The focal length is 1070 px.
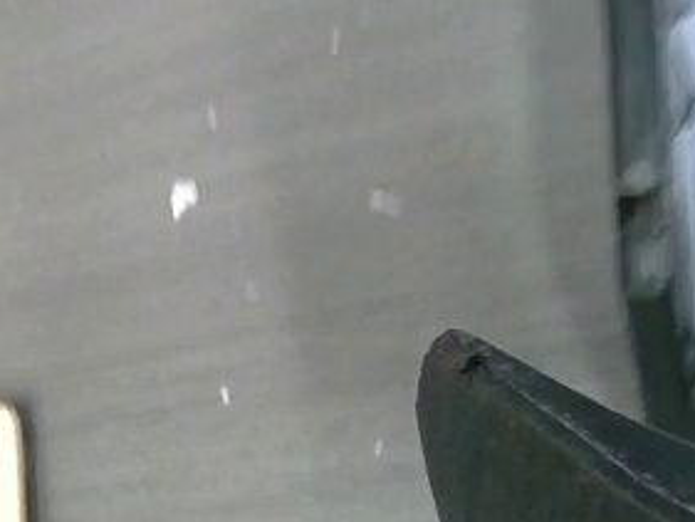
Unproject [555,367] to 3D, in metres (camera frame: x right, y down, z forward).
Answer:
(0.054, 0.028, 0.305)

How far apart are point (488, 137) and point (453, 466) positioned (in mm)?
181

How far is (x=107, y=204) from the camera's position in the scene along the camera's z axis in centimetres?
34.5

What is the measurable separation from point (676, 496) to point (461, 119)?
225 mm

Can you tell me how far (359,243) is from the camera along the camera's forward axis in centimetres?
32.1

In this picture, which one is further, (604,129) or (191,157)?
(191,157)

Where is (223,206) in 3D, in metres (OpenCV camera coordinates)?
(-0.039, -0.017, 0.333)

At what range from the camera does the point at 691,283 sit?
0.277 meters

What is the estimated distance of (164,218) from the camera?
33.9cm

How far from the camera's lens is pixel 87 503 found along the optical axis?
0.347m

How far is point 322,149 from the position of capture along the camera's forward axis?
0.324 metres

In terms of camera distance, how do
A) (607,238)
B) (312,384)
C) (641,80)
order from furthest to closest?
(312,384), (607,238), (641,80)

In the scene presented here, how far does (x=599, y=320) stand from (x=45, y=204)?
0.177m

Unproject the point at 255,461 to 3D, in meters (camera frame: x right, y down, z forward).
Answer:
(-0.029, 0.061, 0.330)

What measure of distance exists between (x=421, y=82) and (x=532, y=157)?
3.7 centimetres

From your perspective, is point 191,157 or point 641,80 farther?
point 191,157

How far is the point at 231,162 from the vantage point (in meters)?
0.332

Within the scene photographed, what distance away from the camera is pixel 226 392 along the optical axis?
333 mm

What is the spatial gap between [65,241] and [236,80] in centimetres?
7.9

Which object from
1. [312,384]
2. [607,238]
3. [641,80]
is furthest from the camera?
[312,384]

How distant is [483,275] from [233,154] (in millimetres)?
83

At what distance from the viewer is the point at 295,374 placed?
12.84 inches

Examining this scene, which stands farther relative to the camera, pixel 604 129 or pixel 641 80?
pixel 604 129
